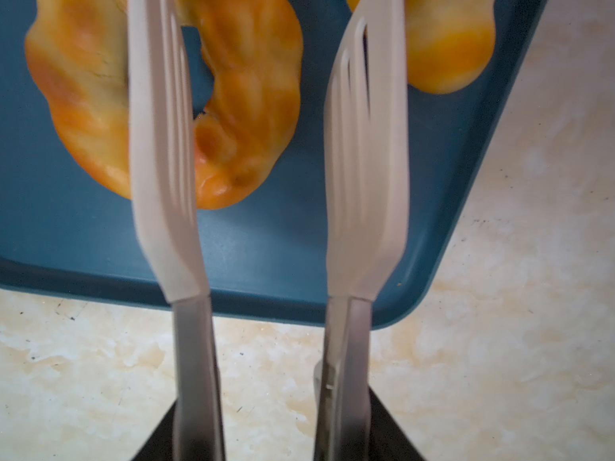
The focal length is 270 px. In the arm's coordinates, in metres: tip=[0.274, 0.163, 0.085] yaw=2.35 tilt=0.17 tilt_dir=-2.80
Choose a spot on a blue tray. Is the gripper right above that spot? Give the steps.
Blue tray: pixel (19, 217)
Going straight down, the gripper lands at: (259, 282)
Gap right in the image ≈ -0.127 m
Gap up in the image ≈ 0.041 m
Image right, in the arm's axes = (cos(yaw), sin(yaw)) = (cos(2.35), sin(2.35)) = (-0.703, 0.711)
Image up, in the arm's axes = (-sin(yaw), cos(yaw)) = (-0.711, -0.703)
Move = gap right × image right + gap up × image up = -0.127 × (-0.703, 0.711) + 0.041 × (-0.711, -0.703) = (0.060, -0.119) m
New position = tip + move = (0.274, 0.163) + (0.060, -0.119) = (0.334, 0.044) m
Distance to move = √(0.060² + (-0.119)²) = 0.133 m
Lined up (within 0.02 m)? 0.133 ≥ 0.02, so no
